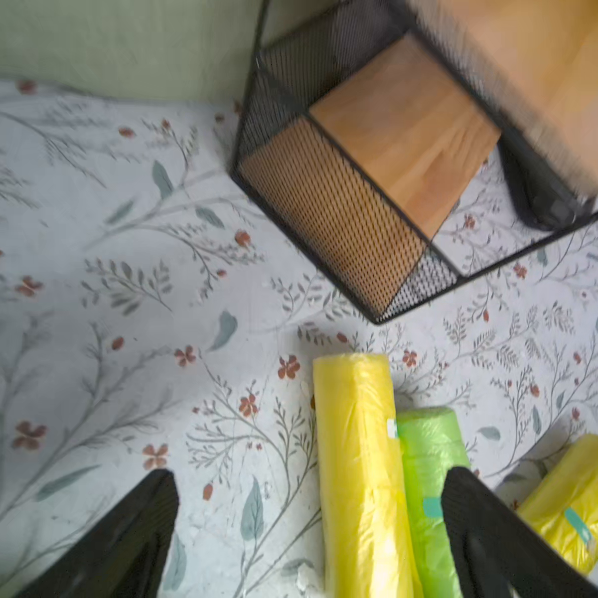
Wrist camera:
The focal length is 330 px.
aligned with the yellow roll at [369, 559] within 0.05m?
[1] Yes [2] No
2
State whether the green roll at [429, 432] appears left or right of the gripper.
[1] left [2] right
2
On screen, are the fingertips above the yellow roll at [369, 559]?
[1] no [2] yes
2
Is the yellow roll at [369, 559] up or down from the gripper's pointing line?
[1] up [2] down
2
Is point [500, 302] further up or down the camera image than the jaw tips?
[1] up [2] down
1
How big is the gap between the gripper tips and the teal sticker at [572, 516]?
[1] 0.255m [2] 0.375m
1
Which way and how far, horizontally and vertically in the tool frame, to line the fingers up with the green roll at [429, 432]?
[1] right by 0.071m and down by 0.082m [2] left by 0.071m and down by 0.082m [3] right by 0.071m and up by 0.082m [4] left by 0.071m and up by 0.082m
1
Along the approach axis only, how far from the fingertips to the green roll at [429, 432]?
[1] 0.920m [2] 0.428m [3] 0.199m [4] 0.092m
4
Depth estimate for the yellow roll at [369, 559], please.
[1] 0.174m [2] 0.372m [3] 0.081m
1
